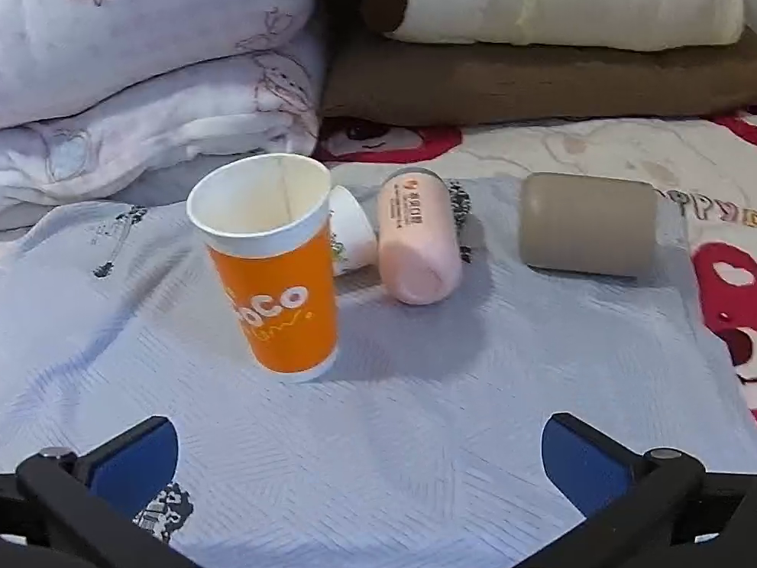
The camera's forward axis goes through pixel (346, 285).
Input: What is the position of the pink bottle expressed in the camera frame? Axes: x right, y down, z forward. Answer in m.
Output: (0.043, -0.041, 0.398)
Input: Identify the cup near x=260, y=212 and give its position relative to the camera as x, y, z in m, using the axes x right, y down, z forward.
Output: (-0.061, -0.053, 0.363)
